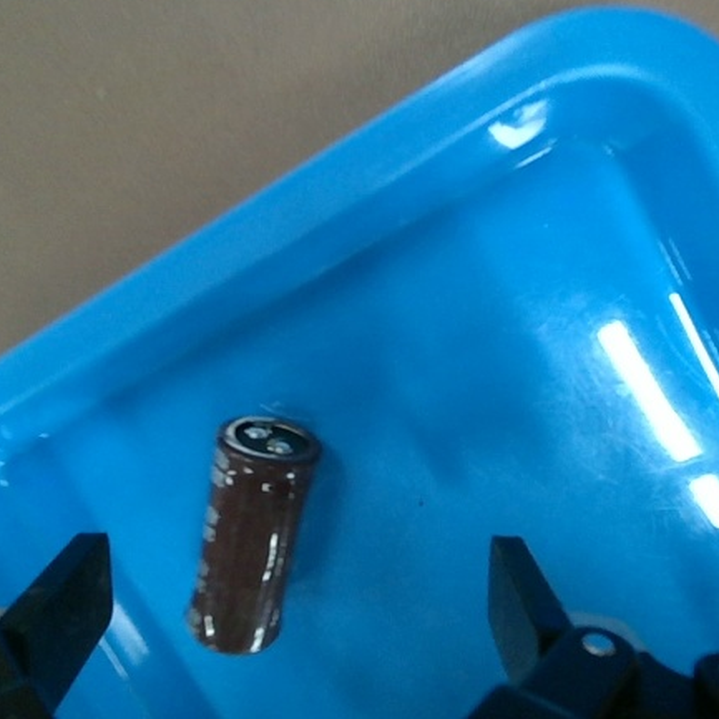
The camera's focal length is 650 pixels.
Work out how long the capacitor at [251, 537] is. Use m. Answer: Physically, the capacitor at [251, 537] is about 0.070m in length.
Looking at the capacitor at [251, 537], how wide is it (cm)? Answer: The capacitor at [251, 537] has a width of 2.5cm.
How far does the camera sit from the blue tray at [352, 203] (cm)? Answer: The distance from the camera to the blue tray at [352, 203] is 14.6cm.
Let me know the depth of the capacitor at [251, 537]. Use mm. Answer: In camera coordinates, the capacitor at [251, 537] has a depth of 175mm.
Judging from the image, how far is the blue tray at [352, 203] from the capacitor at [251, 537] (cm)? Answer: The capacitor at [251, 537] lies at a distance from the blue tray at [352, 203] of about 9.4cm.
